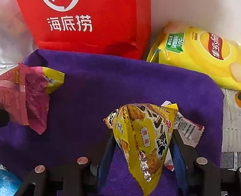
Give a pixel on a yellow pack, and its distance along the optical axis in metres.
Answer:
[141,136], 0.082 metres

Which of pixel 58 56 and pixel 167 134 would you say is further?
pixel 58 56

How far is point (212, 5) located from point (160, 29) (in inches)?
4.67

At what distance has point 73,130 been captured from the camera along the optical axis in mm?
192

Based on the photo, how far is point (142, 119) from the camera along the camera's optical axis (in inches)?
3.33

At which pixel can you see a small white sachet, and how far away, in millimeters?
[186,125], 157 millimeters

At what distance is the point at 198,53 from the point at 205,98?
0.075m

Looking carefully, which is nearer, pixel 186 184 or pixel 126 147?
pixel 186 184

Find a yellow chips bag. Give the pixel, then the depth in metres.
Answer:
(201,56), 0.193 metres

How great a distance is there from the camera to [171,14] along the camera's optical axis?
0.771 feet

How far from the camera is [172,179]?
0.441 ft

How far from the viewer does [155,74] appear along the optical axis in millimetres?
202

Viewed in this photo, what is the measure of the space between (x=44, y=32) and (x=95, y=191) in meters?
0.269

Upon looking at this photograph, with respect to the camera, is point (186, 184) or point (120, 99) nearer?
point (186, 184)

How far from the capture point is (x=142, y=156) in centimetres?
8.0

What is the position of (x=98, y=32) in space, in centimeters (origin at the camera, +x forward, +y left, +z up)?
(19.3, 3.3, 9.2)

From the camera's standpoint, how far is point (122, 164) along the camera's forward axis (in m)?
0.157

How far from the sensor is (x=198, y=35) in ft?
0.690

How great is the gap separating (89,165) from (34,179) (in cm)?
3.4

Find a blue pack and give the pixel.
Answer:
(4, 188)

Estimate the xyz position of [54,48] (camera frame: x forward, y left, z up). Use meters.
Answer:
(0.257, 0.133, 0.094)
